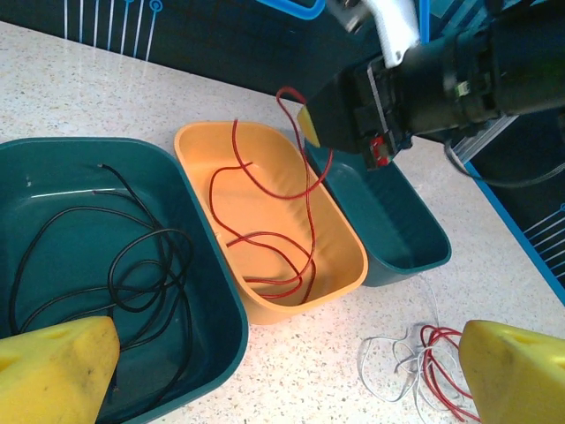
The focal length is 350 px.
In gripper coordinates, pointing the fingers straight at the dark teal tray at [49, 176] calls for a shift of 22.2 centimeters left and 4.2 centimeters down.
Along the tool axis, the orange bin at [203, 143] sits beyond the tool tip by 34.1 centimeters.
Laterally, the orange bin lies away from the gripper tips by 10.4 centimeters left.
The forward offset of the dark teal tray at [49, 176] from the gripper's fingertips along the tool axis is 22.5 centimeters.
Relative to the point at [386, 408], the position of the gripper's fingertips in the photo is higher.
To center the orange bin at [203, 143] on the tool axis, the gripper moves 10.4 centimeters left and 4.4 centimeters down.
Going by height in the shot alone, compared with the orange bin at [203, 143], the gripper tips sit lower.
